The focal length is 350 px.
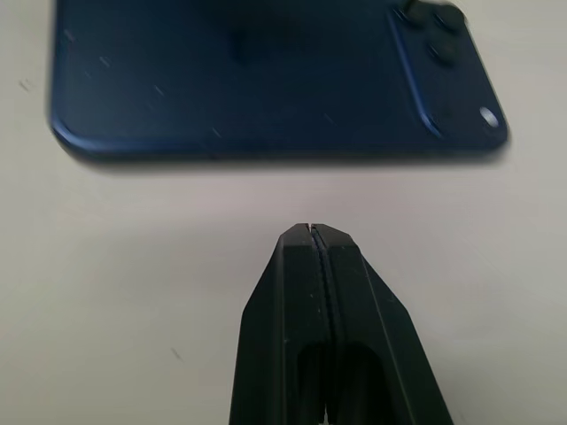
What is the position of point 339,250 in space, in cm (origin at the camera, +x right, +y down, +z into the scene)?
(1.3, 0.8, 7.3)

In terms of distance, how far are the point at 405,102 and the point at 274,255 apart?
98 mm

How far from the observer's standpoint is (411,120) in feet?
0.450

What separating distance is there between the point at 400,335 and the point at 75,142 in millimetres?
99

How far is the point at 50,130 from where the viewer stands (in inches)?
4.01

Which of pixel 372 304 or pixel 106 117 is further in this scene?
pixel 106 117

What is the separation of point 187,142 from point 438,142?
3.78 inches

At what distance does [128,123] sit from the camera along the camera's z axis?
106mm

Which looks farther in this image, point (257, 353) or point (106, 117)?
point (106, 117)

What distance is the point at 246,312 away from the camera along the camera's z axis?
0.212 feet

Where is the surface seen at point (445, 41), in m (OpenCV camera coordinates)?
(0.075, -0.077, 0.155)

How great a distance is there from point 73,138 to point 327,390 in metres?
0.095

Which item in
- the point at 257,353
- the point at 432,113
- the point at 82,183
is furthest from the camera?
the point at 432,113

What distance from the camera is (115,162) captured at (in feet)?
0.342

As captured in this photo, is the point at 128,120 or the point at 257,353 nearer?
the point at 257,353

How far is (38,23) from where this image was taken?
0.355 ft

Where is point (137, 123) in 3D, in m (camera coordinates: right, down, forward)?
(-0.043, -0.027, 0.107)

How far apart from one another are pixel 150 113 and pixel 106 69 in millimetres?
20

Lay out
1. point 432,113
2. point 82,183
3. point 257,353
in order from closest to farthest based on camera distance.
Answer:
point 257,353 < point 82,183 < point 432,113

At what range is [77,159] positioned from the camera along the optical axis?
102 mm

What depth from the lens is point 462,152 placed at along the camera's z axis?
0.462ft

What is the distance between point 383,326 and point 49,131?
10.5cm

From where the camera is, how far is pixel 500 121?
15.0 centimetres
